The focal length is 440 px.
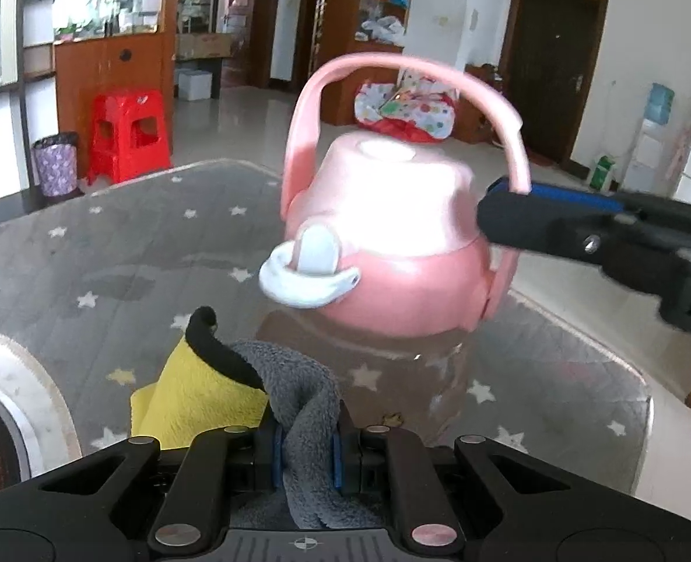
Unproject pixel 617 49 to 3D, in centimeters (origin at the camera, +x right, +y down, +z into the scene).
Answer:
(296.3, -249.1, 350.7)

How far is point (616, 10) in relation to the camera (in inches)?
130.43

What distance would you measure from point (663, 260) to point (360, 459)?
0.102 m

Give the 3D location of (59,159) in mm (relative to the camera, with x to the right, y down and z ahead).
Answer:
(-1379, -621, 1742)

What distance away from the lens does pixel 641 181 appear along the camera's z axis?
3754 mm

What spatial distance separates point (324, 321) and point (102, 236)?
41.0 cm

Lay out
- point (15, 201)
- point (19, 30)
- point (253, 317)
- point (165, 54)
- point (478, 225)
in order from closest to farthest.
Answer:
point (478, 225) → point (253, 317) → point (19, 30) → point (15, 201) → point (165, 54)

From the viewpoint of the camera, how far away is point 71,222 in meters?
0.474

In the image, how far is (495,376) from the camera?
0.369 metres

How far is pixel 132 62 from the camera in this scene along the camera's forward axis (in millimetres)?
2119

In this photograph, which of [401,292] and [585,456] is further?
[585,456]

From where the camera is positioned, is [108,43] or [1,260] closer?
[1,260]

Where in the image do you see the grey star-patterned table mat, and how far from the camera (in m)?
(75, 248), 0.426 m

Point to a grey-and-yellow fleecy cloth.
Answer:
[250, 388]

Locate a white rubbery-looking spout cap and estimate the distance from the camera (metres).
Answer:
[308, 272], 0.151 metres

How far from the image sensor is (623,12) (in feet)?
10.721

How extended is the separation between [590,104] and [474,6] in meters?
1.618

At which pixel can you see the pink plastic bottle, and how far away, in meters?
(384,248), 0.154 meters

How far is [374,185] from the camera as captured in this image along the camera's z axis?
15.0cm

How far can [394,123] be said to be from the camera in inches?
166.92

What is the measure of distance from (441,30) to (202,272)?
4.403 metres
